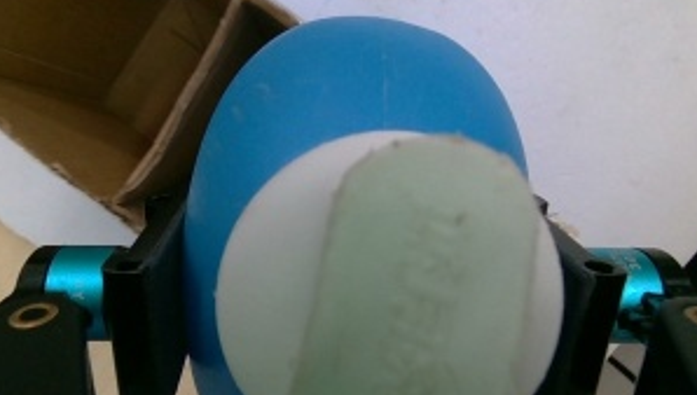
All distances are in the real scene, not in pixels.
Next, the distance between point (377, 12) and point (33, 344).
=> Just about 32.4 centimetres.
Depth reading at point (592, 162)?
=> Roughly 35.7 centimetres from the viewpoint.
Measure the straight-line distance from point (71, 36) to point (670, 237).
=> Close to 39.7 centimetres.
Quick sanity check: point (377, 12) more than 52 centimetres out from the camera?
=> nope
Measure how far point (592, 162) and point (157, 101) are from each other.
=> 30.0 centimetres or so.
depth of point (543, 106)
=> The camera is 35.3 centimetres from point (543, 106).
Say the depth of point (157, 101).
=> 34.8 centimetres.
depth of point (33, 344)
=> The camera is 6.1 centimetres from point (33, 344).
